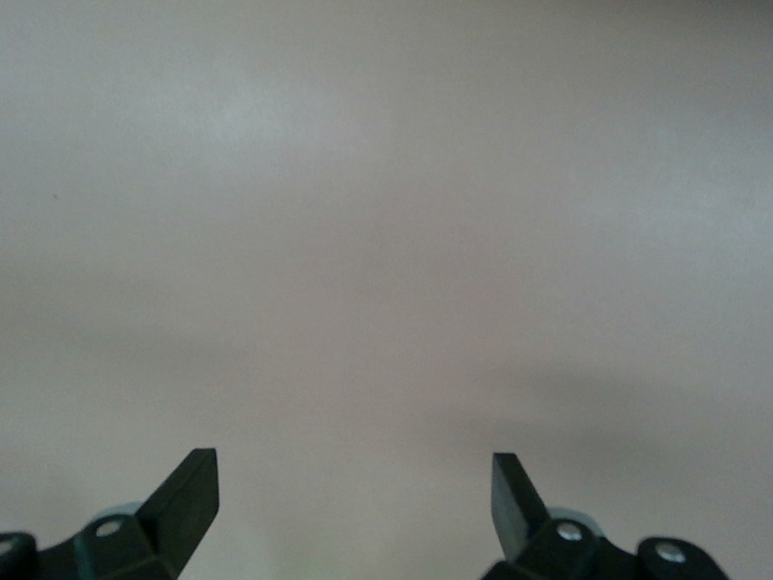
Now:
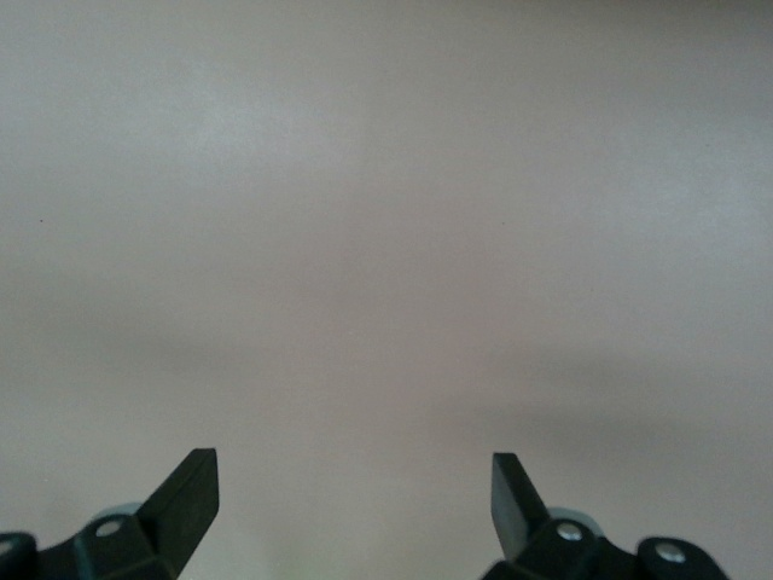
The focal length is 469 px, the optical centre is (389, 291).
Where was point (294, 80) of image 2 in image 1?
[326, 62]
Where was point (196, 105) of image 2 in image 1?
[223, 84]
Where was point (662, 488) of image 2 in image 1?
[685, 502]
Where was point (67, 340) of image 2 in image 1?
[73, 322]
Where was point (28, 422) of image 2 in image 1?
[27, 406]
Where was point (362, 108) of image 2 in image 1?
[396, 94]
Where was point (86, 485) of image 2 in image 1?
[85, 474]
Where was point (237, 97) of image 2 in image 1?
[266, 77]
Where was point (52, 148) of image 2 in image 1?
[70, 121]
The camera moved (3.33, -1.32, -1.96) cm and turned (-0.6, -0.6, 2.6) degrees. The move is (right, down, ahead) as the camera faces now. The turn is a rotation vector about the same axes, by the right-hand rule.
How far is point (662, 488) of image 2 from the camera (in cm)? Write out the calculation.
In image 1: (685, 502)
Lens distortion: small
Without the rotation = (685, 502) rotated by (0.6, 0.6, -2.6) degrees = (700, 484)
Parallax in x = 700 - 662 = 38 px
Pixels from centre = 700 - 389 = 311 px
Depth = (focal length * move right - pixels from centre * move ahead) / parallax = (469 * 3.33 - 311 * (-1.96)) / 38 = (1561.77 - (-609.56)) / 38 = 2171.33 / 38 = 57.1 cm
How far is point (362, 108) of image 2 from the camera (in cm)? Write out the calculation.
In image 1: (396, 94)
Lens distortion: small
Without the rotation = (396, 94) rotated by (0.6, 0.6, -2.6) degrees = (392, 88)
Parallax in x = 392 - 362 = 30 px
Pixels from centre = 392 - 389 = 3 px
Depth = (focal length * move right - pixels from centre * move ahead) / parallax = (469 * 3.33 - 3 * (-1.96)) / 30 = (1561.77 - (-5.88)) / 30 = 1567.65 / 30 = 52.3 cm
